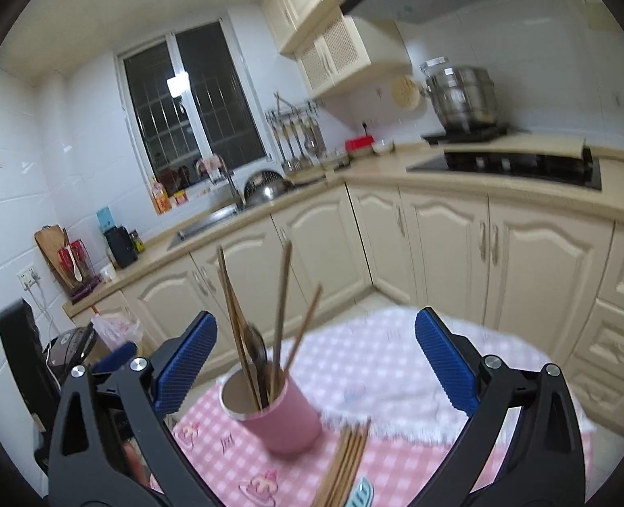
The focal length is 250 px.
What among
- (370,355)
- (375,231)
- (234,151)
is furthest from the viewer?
(234,151)

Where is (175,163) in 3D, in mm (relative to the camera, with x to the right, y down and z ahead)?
(-940, -601, 1446)

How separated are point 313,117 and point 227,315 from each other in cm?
145.0

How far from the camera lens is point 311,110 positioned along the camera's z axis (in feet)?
5.29

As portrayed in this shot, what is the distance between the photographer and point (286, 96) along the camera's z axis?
1523 millimetres

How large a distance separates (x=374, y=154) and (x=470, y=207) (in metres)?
1.12

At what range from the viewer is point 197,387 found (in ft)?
4.03

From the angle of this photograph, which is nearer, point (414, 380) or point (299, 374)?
point (414, 380)

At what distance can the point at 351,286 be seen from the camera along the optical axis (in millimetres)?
1476

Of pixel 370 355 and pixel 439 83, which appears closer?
pixel 370 355

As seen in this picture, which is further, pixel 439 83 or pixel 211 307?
pixel 211 307

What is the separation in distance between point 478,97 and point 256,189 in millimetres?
1178

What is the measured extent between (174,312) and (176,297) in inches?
3.46

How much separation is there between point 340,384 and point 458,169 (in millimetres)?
781

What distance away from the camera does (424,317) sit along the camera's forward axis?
0.10m

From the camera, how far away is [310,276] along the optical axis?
4.380 ft

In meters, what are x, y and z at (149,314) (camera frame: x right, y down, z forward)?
(-0.813, 0.316, 1.027)

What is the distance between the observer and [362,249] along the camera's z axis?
1.42 metres

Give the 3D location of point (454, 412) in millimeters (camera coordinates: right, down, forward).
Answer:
(160, 184, 206)

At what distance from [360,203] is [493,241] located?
727 mm

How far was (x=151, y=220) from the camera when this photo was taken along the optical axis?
4.585ft

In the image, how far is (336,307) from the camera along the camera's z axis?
1.46 meters

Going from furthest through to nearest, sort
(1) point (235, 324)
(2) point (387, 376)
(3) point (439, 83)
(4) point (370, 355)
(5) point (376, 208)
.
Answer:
(5) point (376, 208) > (3) point (439, 83) > (4) point (370, 355) > (2) point (387, 376) > (1) point (235, 324)
